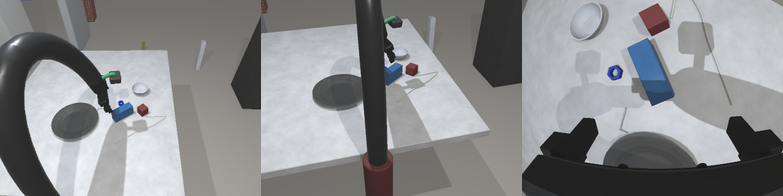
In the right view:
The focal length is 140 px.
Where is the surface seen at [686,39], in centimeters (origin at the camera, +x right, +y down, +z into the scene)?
(6.2, -10.6, 23.9)

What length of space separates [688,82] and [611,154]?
21.4 cm

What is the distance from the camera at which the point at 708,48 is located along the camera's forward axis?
23.3cm

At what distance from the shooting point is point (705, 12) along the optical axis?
0.23 meters

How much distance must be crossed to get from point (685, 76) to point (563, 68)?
28.6 cm

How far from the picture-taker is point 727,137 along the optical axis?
0.24 metres

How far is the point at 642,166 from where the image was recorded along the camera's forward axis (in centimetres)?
28.2

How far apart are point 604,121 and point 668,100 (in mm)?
142

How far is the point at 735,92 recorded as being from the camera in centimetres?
23.2

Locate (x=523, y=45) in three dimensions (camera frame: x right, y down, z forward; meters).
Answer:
(-0.455, -0.178, 0.333)

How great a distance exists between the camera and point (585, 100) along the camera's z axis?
294mm

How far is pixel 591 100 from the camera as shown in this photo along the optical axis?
29.1 cm

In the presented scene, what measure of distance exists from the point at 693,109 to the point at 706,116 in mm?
29

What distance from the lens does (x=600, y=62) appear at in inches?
10.91

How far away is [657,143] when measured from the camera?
0.842 feet

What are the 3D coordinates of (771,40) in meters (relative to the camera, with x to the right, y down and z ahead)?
(0.244, -0.118, 0.202)
